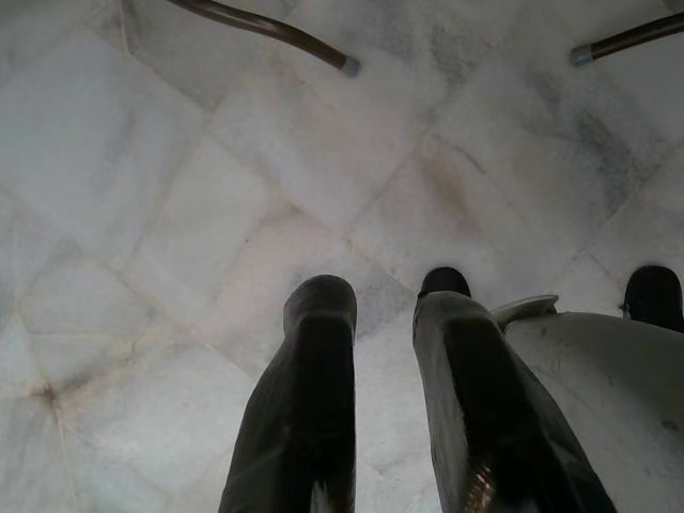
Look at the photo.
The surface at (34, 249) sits 70cm from the camera.
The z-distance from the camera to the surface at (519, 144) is 62cm.
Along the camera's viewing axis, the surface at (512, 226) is 63cm out.
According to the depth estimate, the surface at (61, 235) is 69cm from the camera.
